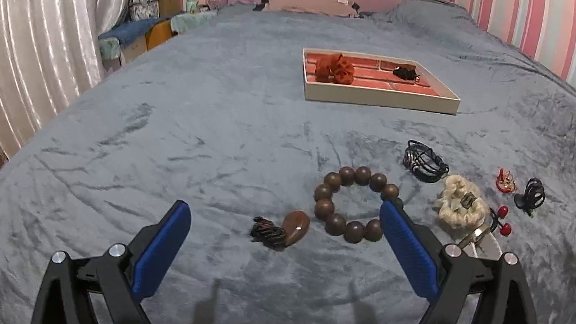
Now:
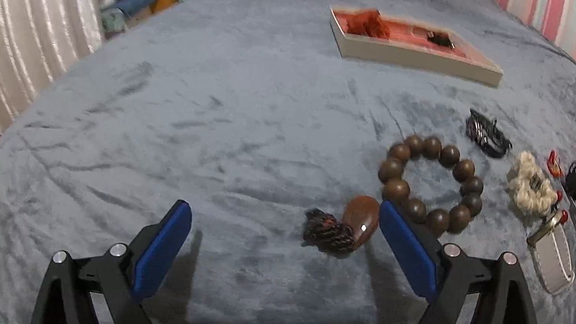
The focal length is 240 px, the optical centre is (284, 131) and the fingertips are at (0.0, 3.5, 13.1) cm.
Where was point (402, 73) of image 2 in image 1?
[355, 112]
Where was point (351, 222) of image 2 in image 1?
[287, 228]
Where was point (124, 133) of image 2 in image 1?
[131, 163]
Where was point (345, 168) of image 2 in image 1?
[289, 191]
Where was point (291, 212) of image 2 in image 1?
[247, 219]
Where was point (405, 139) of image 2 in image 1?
[339, 169]
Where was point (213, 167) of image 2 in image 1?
[197, 189]
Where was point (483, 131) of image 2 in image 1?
[416, 160]
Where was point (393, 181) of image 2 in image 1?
[321, 201]
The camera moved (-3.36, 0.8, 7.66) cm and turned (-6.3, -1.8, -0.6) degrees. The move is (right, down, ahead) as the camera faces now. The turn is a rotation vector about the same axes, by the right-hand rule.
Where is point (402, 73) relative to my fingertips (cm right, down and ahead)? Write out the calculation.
In image 1: (355, 112)
Lens distortion: too large to triangulate
Depth ≈ 30.4 cm
Right of the camera ≈ 16.7 cm
Down from the camera ≈ -8.2 cm
From the fingertips = (right, down, depth) - fingertips = (16.7, -8.2, 30.4) - (0.0, 3.5, 13.1) = (16.7, -11.7, 17.3) cm
Is that point where the fingertips would close? no
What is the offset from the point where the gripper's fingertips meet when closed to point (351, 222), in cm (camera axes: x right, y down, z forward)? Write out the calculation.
In image 1: (287, 228)
Lens distortion: too large to triangulate
Depth ≈ 13.8 cm
Right of the camera ≈ 4.2 cm
Down from the camera ≈ 5.7 cm
From the fingertips = (right, down, depth) - fingertips = (4.2, 5.7, 13.8) - (0.0, 3.5, 13.1) = (4.2, 2.2, 0.7) cm
Is that point where the fingertips would close? no
